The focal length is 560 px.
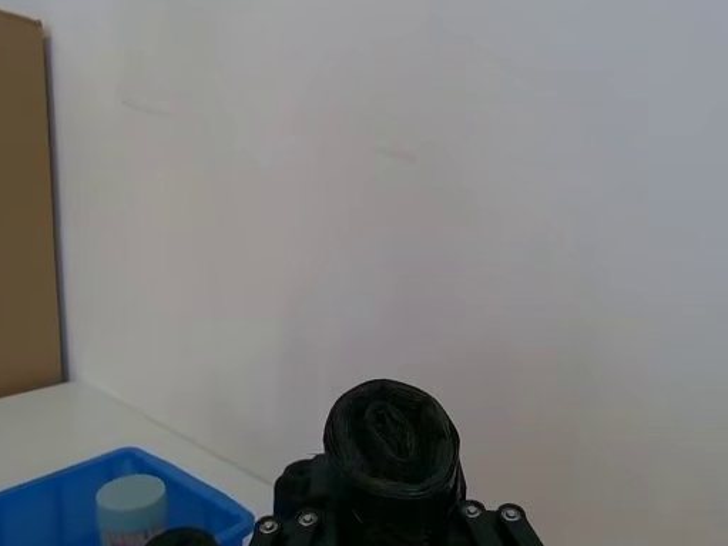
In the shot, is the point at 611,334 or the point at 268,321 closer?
the point at 611,334

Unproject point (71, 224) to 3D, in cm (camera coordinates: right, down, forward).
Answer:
(-40.1, -6.6, 77.7)

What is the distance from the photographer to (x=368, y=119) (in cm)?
46.4

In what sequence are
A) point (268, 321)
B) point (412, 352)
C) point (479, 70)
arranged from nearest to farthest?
point (479, 70) → point (412, 352) → point (268, 321)

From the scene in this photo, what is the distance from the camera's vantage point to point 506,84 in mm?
390

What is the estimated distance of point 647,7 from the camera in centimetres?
33.0

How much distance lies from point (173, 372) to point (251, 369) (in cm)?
14.6

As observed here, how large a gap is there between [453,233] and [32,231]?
62.5 centimetres

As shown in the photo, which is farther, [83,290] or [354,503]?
[83,290]

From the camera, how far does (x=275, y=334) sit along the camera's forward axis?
0.557m

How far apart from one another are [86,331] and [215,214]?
0.344 metres

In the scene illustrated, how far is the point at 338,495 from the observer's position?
5.44 inches

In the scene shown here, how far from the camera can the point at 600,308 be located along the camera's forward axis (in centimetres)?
36.3

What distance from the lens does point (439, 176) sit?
16.88 inches

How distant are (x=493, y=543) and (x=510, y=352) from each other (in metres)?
0.287

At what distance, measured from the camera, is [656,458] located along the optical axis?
350mm

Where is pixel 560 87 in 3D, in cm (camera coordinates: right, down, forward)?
(12.8, -12.0, 36.6)

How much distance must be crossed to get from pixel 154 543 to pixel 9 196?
65.9cm

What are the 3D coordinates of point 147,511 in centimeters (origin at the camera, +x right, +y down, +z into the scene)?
(-15.9, 17.5, 40.6)

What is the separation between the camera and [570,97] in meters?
0.363

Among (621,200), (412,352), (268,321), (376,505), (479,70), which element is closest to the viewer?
(376,505)

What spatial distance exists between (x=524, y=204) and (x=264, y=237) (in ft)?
0.868

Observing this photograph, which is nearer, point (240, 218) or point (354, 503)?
point (354, 503)
